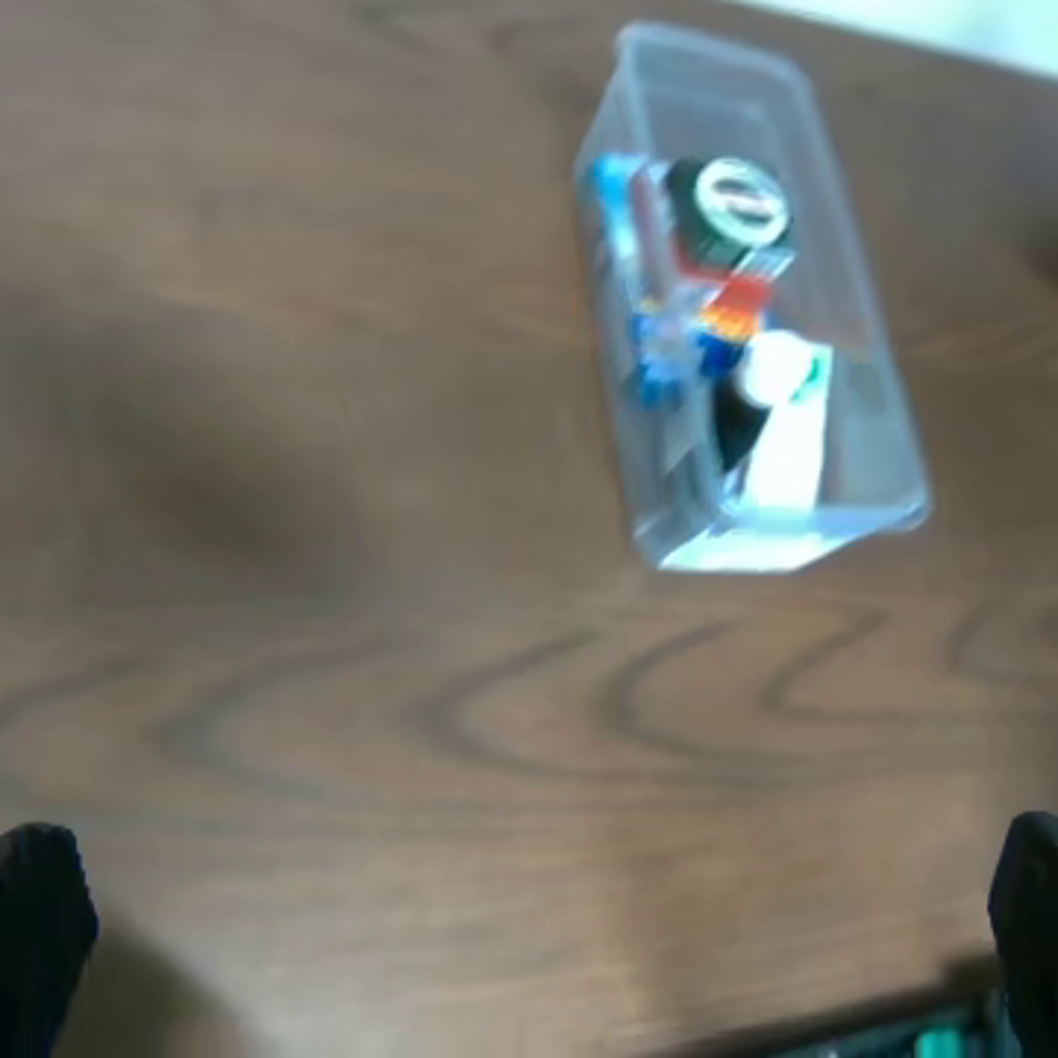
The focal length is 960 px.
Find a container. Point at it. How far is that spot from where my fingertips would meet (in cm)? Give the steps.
Where the fingertips would meet: at (510, 869), depth ≈ 9.5 cm
Container: at (777, 536), depth ≈ 48.1 cm
Ahead = object depth - fingertip depth = 48.1 - 9.5 = 38.6 cm
Right of the fingertips ≈ 13.0 cm
Down from the fingertips ≈ -3.1 cm
Total distance = √(ahead² + right² + down²) = √(38.6² + 13.0² + (-3.1)²) = 40.8 cm
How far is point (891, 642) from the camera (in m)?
0.57
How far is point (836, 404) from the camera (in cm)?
55.2
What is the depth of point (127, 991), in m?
0.37
